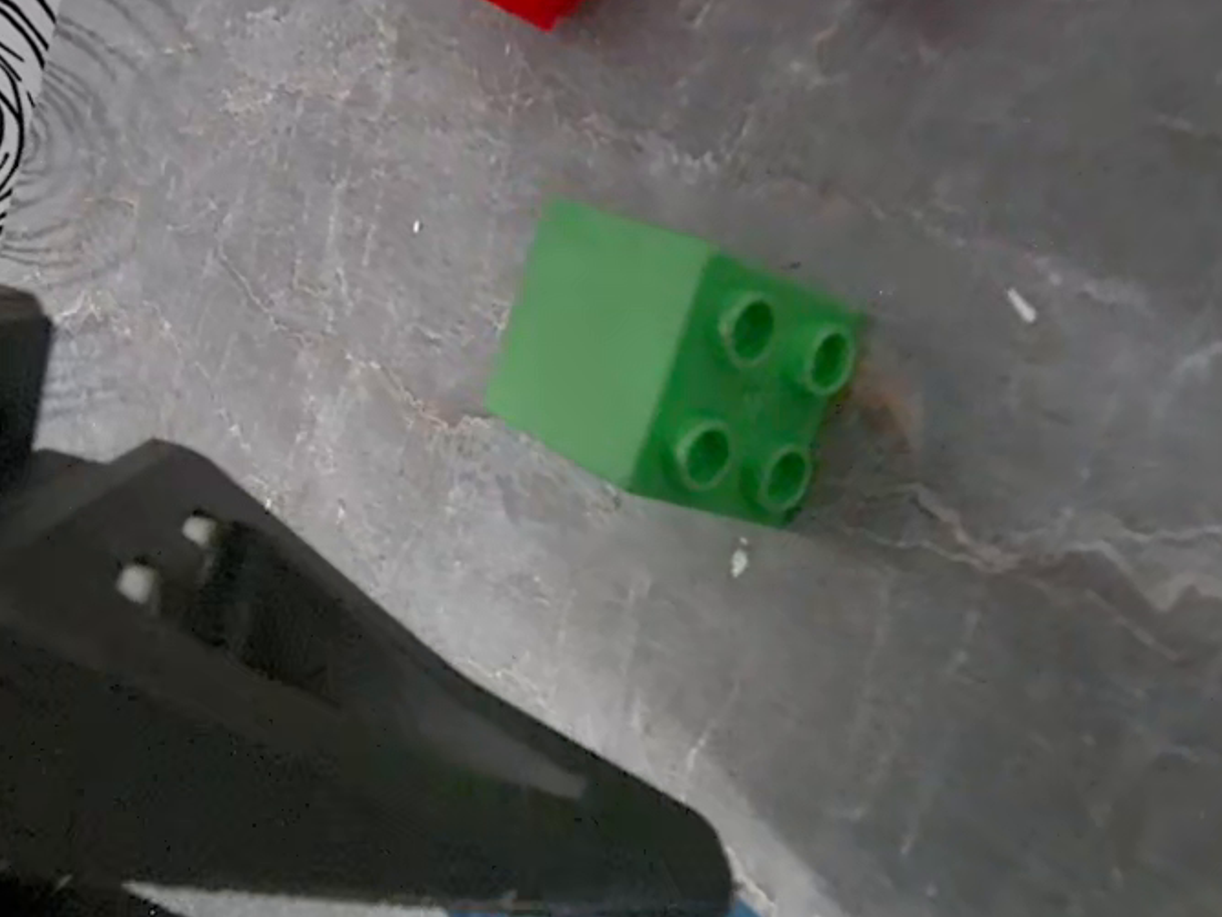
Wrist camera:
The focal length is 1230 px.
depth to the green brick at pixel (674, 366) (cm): 15.9
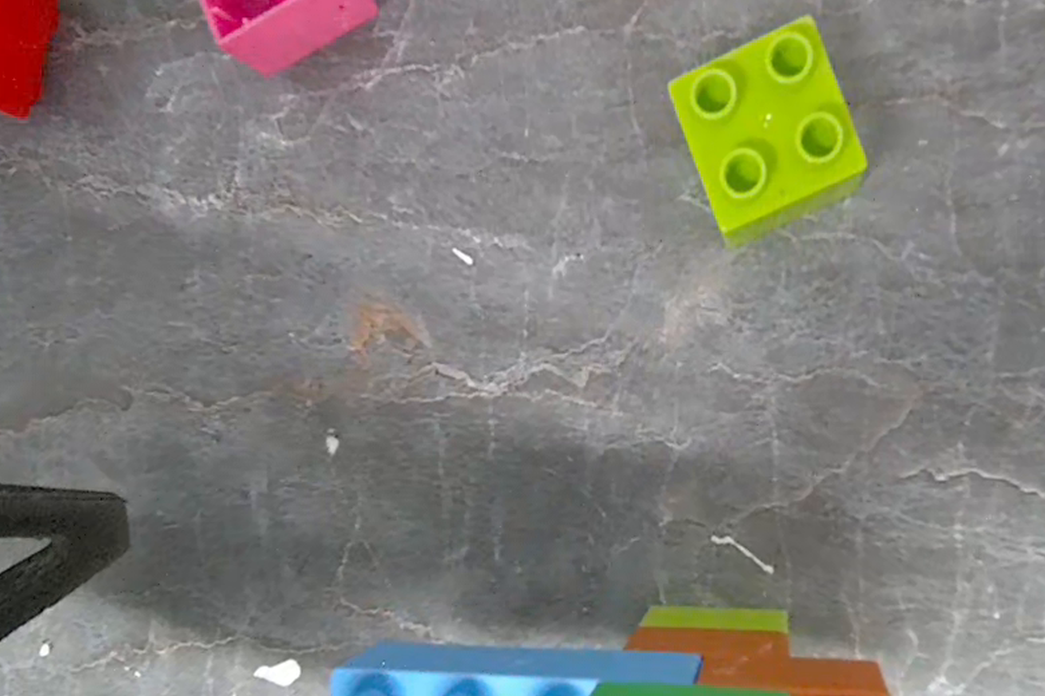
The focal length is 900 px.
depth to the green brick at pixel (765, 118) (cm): 18.1
